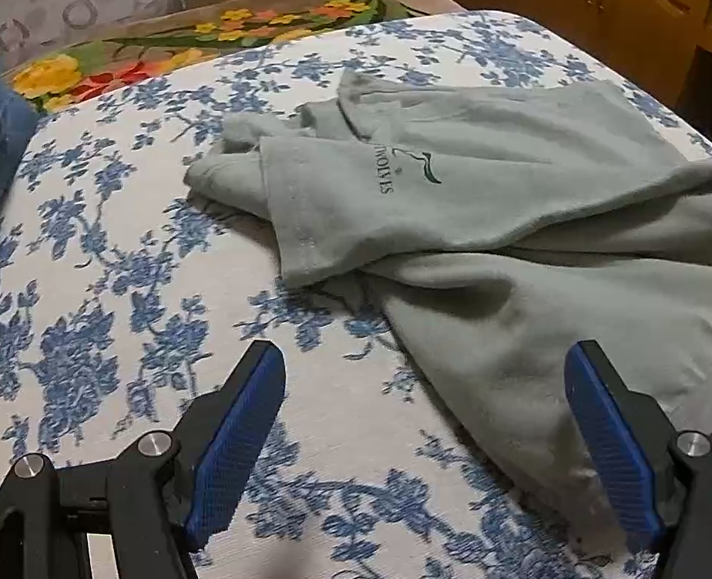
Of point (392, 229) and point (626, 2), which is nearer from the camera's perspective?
point (392, 229)

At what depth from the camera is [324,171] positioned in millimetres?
211

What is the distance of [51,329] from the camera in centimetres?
19.6

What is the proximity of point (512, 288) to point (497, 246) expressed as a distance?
0.03 m

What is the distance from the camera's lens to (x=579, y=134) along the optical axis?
238 mm

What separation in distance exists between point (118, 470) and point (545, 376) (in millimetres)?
123

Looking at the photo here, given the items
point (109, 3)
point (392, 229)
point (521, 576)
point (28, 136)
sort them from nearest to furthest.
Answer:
1. point (521, 576)
2. point (392, 229)
3. point (28, 136)
4. point (109, 3)

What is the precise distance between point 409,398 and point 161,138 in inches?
9.08

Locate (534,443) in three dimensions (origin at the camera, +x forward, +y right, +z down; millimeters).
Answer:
(135, 53, 49)

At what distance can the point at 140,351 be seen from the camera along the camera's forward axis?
18.9 cm

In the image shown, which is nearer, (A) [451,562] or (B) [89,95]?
(A) [451,562]

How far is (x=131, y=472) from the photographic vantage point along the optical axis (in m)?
0.07

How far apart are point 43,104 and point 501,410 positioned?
3.486 feet

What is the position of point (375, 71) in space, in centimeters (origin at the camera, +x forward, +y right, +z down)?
(32.2, 1.1, -15.8)

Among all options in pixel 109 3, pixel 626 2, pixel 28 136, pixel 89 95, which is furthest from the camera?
pixel 109 3

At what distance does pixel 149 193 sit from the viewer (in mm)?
252

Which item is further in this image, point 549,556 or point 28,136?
point 28,136

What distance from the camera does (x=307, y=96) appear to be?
0.998 ft

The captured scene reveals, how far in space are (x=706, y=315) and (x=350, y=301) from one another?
140 mm

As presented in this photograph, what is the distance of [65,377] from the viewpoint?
18.1cm

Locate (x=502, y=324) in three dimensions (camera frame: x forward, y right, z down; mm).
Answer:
(158, 50, 13)

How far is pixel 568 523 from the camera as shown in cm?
13.8

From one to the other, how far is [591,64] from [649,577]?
37.5cm
